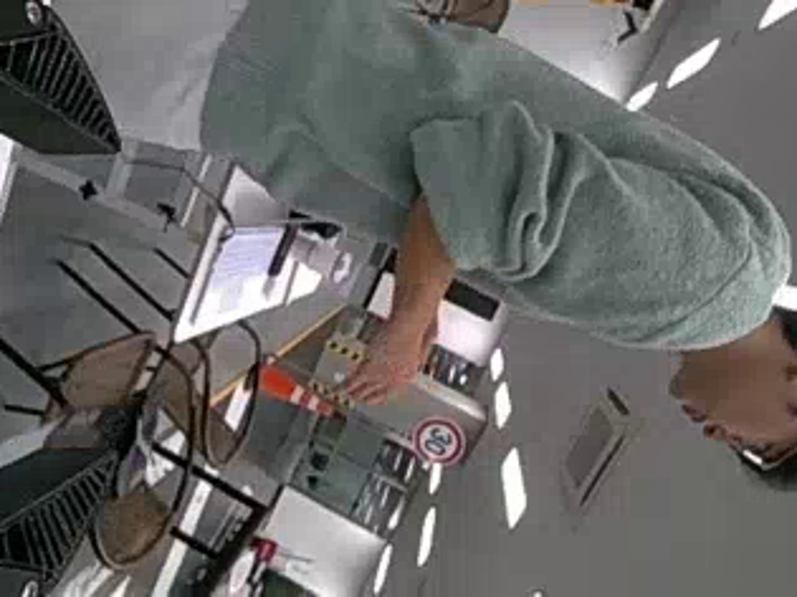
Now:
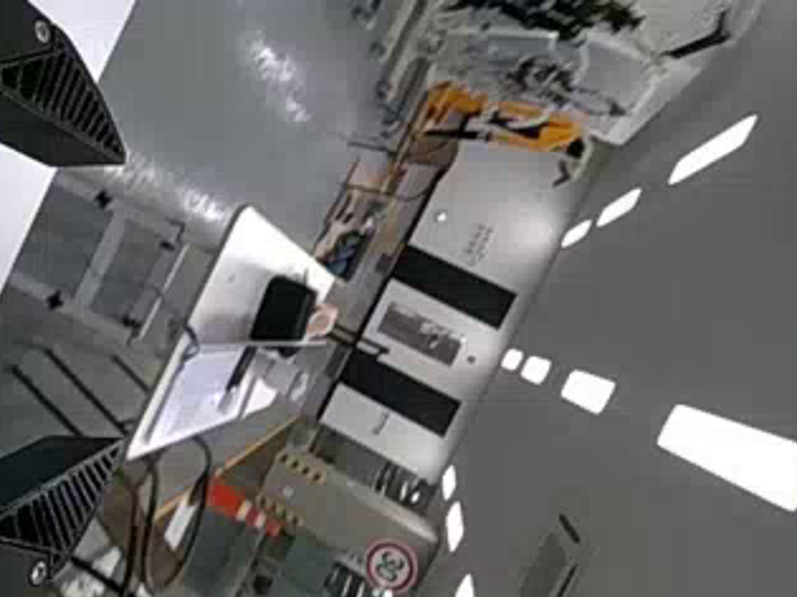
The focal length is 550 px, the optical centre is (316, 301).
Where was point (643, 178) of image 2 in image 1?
[724, 27]
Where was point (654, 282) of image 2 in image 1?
[727, 145]
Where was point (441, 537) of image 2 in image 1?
[489, 415]
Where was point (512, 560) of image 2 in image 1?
[559, 433]
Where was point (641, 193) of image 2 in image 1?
[719, 45]
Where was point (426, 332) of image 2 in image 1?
hidden
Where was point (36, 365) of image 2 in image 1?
[83, 261]
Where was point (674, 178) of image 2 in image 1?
[764, 21]
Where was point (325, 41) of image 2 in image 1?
out of view
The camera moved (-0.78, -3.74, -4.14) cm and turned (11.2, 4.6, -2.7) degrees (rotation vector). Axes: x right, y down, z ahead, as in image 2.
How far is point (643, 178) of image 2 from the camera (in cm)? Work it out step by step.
In image 1: (724, 27)
Lens distortion: small
With the camera's turn undone = (724, 27) rotated by (-11.2, -4.6, 2.7) degrees = (644, 177)
Shift in x = 644 - 643 = 1 px, too small to triangulate
Depth by eye: about 655.7 cm
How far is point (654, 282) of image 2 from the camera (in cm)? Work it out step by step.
In image 1: (727, 145)
Lens distortion: small
With the camera's turn undone = (727, 145) rotated by (-11.2, -4.6, 2.7) degrees = (655, 278)
Shift in y = 278 - 282 = -4 px, too small to triangulate
Depth by eye: about 478.9 cm
